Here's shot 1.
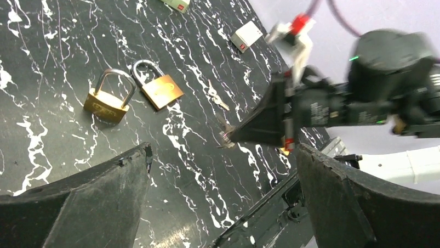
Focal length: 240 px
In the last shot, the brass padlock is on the left.
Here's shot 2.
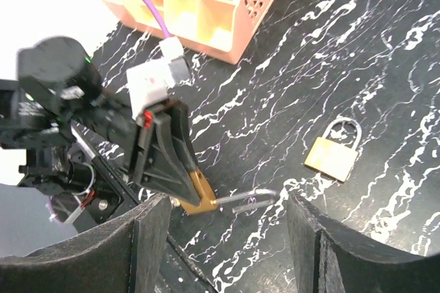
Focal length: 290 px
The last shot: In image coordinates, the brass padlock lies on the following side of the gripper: right.
